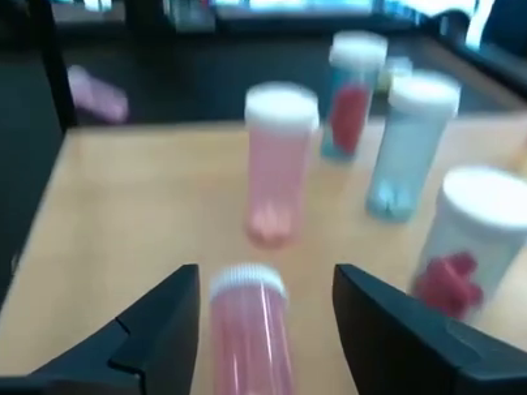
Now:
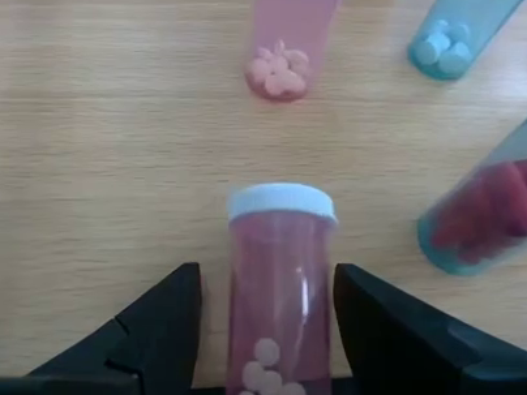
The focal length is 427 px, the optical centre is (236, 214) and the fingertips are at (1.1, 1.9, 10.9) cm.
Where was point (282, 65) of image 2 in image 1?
[272, 218]
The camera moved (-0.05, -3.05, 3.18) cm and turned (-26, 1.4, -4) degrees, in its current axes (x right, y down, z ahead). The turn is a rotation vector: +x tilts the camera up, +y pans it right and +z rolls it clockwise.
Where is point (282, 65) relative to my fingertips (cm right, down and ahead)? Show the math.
Match in image 1: (272, 218)
Lens distortion: small
Without the rotation = (272, 218) rotated by (26, -1.4, 4) degrees = (272, 14)
Shift in y = 14 - 65 = -51 px
Pixels from centre = 14 - 214 = -200 px
Depth = (focal length * move down - pixels from centre * move ahead) / shift = (427 * (-3.05) - (-200) * 3.18) / (-51) = (-1302.35 - (-636)) / (-51) = -666.35 / (-51) = 13.1 cm
Right of the camera = (x - centre x) * depth / focal length = (282 - 236) * 13.1 / 427 = 1.4 cm
Down from the camera = (y - centre y) * depth / focal length = (65 - 214) * 13.1 / 427 = -4.6 cm
From the fingertips = (right, down, depth) - fingertips = (1.4, -4.6, 13.1) - (1.1, 1.9, 10.9) = (0.3, -6.5, 2.2) cm
If I closed now, would that point be between the fingertips? no
